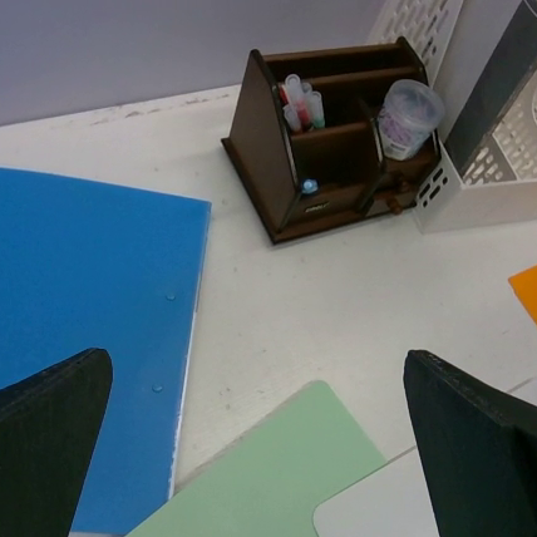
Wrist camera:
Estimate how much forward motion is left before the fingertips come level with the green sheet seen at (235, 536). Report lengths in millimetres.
21 millimetres

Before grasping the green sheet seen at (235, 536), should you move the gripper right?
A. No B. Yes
A

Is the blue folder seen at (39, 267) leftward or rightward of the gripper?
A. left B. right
A

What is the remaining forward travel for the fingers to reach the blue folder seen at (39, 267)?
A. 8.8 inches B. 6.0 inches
A

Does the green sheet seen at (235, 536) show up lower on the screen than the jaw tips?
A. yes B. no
A

